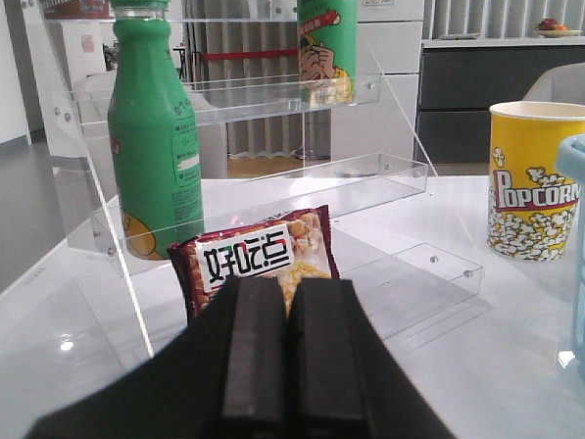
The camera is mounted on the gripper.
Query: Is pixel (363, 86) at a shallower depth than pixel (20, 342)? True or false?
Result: False
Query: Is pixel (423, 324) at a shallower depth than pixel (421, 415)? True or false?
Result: False
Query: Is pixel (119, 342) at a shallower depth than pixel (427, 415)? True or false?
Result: False
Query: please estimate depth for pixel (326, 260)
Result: Roughly 41.3 centimeters from the viewpoint.
